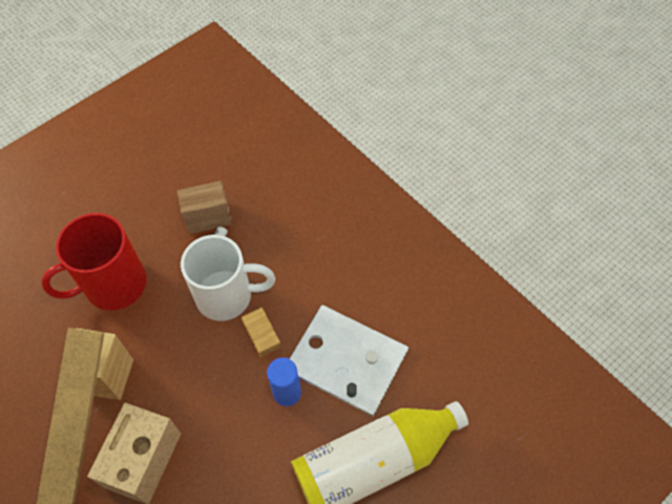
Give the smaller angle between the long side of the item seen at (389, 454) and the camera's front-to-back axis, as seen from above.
66 deg
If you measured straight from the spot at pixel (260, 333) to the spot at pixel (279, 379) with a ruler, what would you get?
106 mm
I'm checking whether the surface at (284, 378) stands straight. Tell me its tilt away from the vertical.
89 deg
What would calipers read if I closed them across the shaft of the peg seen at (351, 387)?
13 mm
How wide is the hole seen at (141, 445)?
21 mm
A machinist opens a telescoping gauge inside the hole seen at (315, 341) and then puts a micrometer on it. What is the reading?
20 mm
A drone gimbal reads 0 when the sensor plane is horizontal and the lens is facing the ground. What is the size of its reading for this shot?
29 deg
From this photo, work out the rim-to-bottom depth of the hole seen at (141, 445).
26 mm
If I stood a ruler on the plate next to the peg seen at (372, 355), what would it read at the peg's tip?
9 mm
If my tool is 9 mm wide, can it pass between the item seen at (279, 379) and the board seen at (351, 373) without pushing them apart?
Nope
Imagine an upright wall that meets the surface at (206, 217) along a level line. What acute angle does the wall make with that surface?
0 deg
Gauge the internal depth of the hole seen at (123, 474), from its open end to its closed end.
12 mm
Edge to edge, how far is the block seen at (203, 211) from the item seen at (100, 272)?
77 mm
